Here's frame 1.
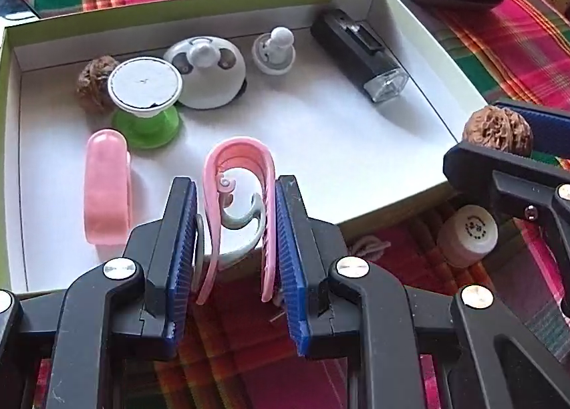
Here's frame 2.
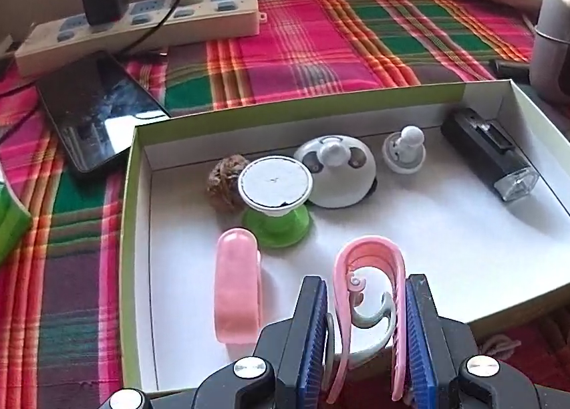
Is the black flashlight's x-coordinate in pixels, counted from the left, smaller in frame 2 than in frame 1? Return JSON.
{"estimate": "no"}
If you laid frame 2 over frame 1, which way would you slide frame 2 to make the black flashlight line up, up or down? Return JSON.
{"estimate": "up"}
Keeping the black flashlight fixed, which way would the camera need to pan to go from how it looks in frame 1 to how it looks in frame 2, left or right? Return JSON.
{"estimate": "left"}
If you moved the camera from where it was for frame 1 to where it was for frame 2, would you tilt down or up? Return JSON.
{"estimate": "up"}
